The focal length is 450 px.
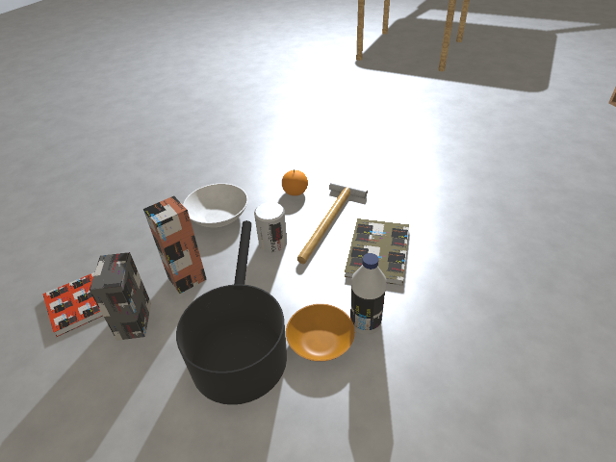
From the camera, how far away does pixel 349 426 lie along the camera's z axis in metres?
0.796

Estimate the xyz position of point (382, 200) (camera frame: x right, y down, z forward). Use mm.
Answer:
(213, -87, 1280)

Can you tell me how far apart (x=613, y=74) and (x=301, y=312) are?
1762 millimetres

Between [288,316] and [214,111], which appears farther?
[214,111]

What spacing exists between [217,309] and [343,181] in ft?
1.986

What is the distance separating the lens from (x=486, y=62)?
2000mm

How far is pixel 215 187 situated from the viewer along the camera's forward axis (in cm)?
128.5

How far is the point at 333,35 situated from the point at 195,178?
1.367 metres

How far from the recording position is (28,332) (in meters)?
0.979

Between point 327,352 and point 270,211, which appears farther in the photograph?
point 270,211

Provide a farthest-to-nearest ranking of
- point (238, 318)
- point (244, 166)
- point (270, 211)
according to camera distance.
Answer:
point (244, 166) > point (270, 211) > point (238, 318)

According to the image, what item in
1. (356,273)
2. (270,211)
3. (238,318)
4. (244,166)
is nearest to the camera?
(356,273)

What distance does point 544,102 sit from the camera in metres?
1.691

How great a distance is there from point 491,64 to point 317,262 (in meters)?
1.423

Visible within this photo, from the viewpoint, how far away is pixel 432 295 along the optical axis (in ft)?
3.321

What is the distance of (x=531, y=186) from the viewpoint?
130.4 centimetres

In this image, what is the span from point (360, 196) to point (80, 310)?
767 mm

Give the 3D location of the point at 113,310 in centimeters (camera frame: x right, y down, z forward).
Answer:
(-38.7, 15.8, 89.0)

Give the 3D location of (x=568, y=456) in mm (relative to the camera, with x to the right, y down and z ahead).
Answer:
(433, 375, 745)

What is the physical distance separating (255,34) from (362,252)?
1760 mm

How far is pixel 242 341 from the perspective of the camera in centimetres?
93.6

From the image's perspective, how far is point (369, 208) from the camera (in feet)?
4.120
